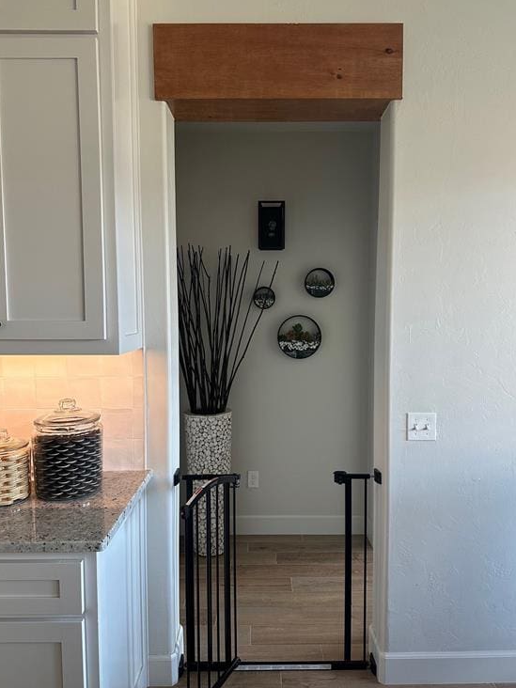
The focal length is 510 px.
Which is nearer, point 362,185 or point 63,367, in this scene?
point 63,367

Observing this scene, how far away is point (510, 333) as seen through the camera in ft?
6.78

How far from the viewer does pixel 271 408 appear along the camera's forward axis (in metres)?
3.48

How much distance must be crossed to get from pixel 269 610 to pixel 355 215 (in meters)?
2.46

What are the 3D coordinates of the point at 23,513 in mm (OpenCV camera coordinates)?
(-783, 568, 1713)

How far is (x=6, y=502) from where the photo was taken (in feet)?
5.82

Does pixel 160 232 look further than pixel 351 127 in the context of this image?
No

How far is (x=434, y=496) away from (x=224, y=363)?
160 centimetres

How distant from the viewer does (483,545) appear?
6.91 ft

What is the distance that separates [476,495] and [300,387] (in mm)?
1546

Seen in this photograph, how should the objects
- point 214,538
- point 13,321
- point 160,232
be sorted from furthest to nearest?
point 214,538
point 160,232
point 13,321

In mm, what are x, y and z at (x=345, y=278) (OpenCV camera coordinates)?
(590, -441, 3432)

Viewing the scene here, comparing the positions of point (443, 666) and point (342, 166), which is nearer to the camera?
point (443, 666)

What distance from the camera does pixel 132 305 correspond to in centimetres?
192

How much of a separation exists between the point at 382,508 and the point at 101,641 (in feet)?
3.88

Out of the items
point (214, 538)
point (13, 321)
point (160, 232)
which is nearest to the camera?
point (13, 321)

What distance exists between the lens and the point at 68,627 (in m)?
1.52

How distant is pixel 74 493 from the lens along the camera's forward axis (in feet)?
5.96

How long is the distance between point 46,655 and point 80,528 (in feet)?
1.23

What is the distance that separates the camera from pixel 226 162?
3.39 metres

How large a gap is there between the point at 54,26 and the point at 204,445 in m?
2.23

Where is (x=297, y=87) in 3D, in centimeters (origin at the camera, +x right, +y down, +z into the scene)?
(15, -97, 193)

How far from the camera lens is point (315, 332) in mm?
3434
